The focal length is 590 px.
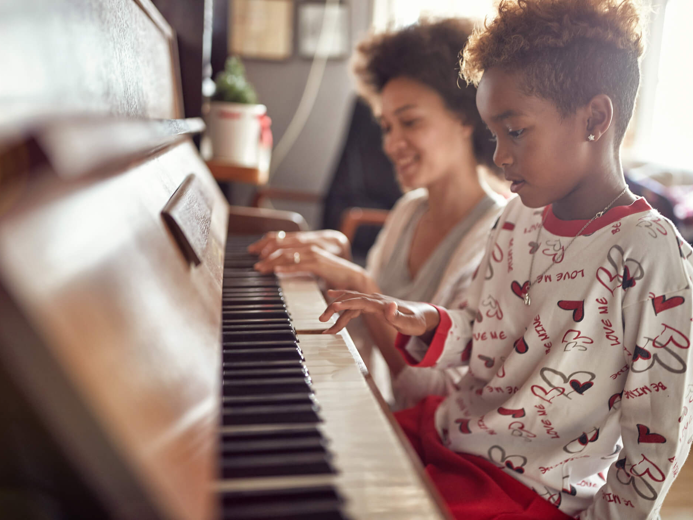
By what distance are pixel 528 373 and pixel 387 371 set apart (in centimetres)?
166

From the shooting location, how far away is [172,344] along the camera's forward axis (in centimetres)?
48

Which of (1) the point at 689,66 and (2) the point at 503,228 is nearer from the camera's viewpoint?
(2) the point at 503,228

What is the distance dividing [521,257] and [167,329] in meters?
0.67

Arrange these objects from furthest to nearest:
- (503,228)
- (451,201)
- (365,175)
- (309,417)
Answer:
(365,175)
(451,201)
(503,228)
(309,417)

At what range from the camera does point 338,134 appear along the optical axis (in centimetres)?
396

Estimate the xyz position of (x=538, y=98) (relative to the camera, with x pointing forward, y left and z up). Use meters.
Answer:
(0.84, -0.27, 0.23)

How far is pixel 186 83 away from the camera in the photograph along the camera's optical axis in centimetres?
184

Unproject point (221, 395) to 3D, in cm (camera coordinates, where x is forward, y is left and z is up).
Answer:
(59, 13, -14)

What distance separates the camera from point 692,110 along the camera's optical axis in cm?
342

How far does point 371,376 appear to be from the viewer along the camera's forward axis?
2.34ft

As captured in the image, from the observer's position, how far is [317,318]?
927 millimetres

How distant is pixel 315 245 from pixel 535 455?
71 cm

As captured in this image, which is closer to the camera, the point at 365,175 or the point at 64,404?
the point at 64,404

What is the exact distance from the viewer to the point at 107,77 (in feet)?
2.41

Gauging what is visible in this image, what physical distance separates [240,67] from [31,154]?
2.03 metres

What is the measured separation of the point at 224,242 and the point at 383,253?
541 mm

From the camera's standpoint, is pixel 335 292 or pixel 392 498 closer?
pixel 392 498

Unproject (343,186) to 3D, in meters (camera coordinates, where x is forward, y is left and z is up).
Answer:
(3.26, 0.02, 0.41)

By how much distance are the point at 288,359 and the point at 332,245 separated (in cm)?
87

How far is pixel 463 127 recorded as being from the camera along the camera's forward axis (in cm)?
147

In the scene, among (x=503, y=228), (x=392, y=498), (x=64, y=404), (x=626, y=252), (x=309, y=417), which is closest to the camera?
(x=64, y=404)

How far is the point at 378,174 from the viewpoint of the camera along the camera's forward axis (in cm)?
324
